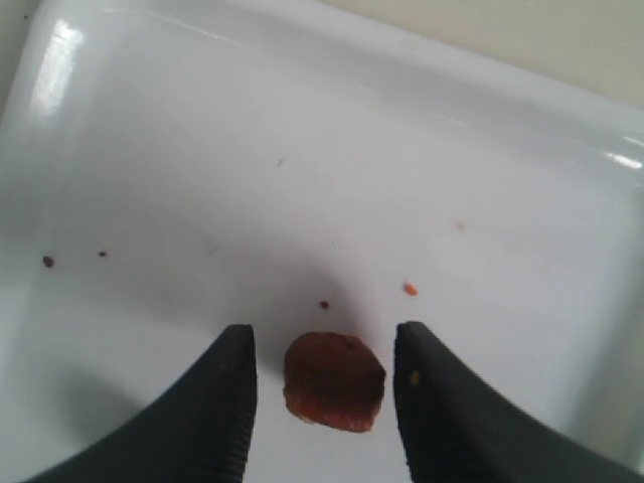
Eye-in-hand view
What distance is the point at (x=244, y=291) from the camera at?
Options: 0.069 m | 0.143 m
Answer: 0.143 m
Could you check if the point at (x=388, y=48) is closer to the camera than 0.18 m?
Options: No | Yes
Answer: Yes
How far is the point at (x=571, y=384) from where the picture was taken?
Options: 0.267 m | 0.185 m | 0.129 m
Answer: 0.129 m
depth from camera for the point at (x=120, y=226)
Options: 0.148 m | 1.226 m | 0.300 m | 0.606 m
Answer: 0.148 m
Calculate the distance from the point at (x=571, y=384) to the point at (x=62, y=175).
Options: 0.343 m | 0.513 m | 0.230 m | 0.154 m
Answer: 0.154 m
